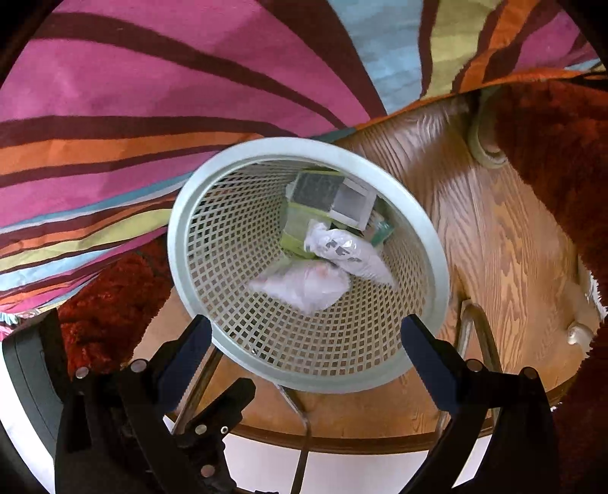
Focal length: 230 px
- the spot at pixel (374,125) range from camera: 0.312 meters
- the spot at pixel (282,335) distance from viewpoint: 0.282 meters
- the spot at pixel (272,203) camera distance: 0.331 meters
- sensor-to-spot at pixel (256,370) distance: 0.242 meters
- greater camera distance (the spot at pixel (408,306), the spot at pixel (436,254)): The spot at pixel (408,306)
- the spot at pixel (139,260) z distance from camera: 0.308 meters
